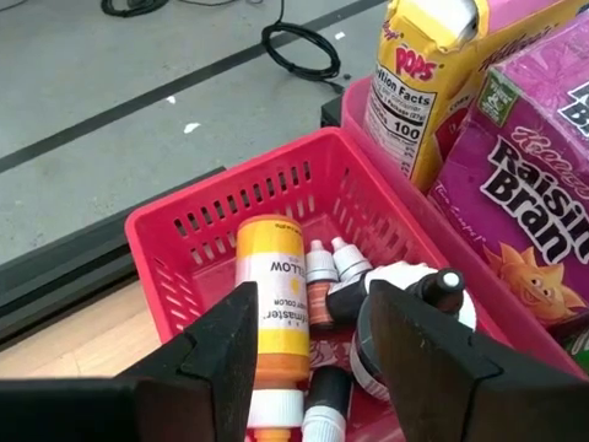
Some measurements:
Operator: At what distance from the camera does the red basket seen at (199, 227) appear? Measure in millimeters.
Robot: Somewhere near 198 millimeters.
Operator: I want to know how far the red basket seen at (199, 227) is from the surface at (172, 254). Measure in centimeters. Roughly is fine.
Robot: Roughly 2 centimeters in a straight line.
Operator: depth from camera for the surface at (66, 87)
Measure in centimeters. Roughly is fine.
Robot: Its depth is about 149 centimeters.
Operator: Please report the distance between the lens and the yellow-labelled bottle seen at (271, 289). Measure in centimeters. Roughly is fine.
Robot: Close to 18 centimeters.
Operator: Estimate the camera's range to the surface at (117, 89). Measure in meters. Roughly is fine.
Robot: It's roughly 1.47 meters from the lens.
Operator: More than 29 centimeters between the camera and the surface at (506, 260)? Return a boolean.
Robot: False
